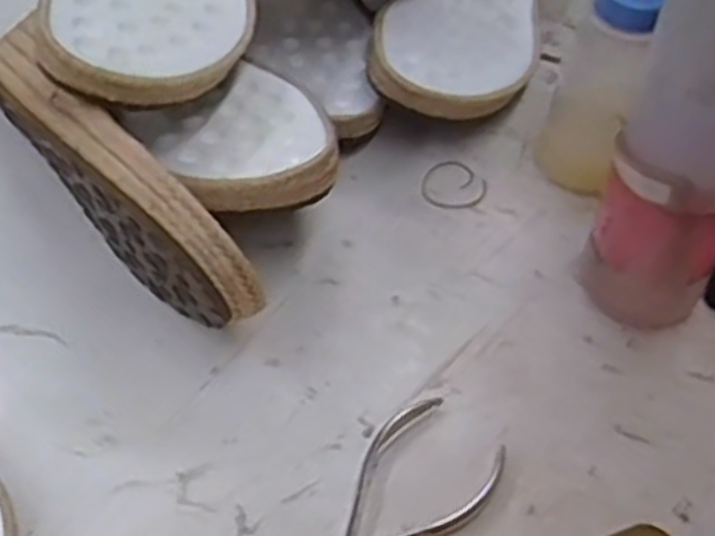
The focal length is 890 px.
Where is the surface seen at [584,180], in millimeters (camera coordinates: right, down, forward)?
(120, -46, 469)

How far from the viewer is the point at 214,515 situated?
1.183ft

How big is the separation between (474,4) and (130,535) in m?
0.36

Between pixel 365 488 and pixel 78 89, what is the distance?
204mm

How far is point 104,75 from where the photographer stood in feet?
1.21

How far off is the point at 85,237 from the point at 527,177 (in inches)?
9.28

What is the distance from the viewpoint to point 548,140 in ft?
1.59

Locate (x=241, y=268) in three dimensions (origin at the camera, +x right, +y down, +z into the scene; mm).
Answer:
(-47, 0, 367)

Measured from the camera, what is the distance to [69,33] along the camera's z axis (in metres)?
0.38

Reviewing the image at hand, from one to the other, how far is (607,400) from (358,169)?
184mm

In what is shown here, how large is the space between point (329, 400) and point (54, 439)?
0.12m

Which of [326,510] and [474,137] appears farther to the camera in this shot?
[474,137]

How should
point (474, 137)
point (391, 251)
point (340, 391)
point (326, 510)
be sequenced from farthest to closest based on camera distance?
1. point (474, 137)
2. point (391, 251)
3. point (340, 391)
4. point (326, 510)

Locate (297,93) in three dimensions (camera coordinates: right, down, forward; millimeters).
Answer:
(-30, -88, 449)

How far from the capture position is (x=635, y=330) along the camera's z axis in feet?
1.40

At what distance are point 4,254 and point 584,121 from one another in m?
0.30

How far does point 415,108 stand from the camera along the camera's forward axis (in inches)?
18.24

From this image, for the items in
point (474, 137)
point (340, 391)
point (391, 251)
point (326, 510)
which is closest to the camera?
point (326, 510)

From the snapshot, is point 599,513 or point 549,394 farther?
point 549,394

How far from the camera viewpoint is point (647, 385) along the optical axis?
0.40 meters

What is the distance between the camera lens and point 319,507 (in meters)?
0.36

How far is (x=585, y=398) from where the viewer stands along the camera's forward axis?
400 millimetres

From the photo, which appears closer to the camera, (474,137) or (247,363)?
(247,363)
